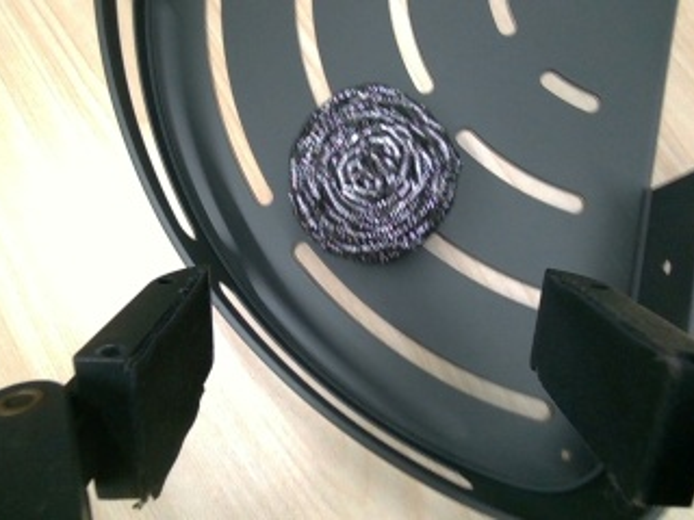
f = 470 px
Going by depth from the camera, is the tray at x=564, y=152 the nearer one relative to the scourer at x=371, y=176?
Nope
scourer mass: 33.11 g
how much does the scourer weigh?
33.11 g
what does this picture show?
a round metallic scourer sits on a dark slotted tray with a curved rim, on a light wooden surface, with black gripper fingers at the lower left and right.
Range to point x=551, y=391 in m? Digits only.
0.094
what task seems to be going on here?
picking up or placing a scourer
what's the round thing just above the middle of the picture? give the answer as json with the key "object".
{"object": "steel-wool scourer"}
